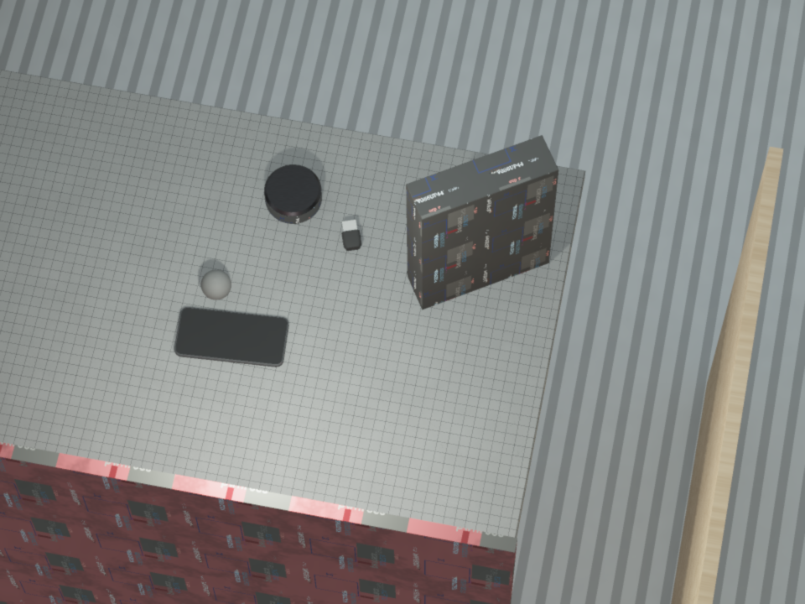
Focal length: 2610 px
Operator: How far is the phone located at x=231, y=336 from where the picture was taken (centimetres)? Digits only.
Robot: 379
Operator: I want to know how far the can located at x=293, y=194 is from the camera. In centimetres, please. Digits only.
Robot: 385
Operator: The box located at x=480, y=221 is how far from the camera (centimetres)? Digits only.
Robot: 361
Operator: Please report the distance between the lens and point x=669, y=23. In centimetres, please. Digits only.
Robot: 486
Operator: Tell me the distance from the viewpoint to the ball located at x=215, y=284. In centimetres, please. Digits only.
Robot: 379
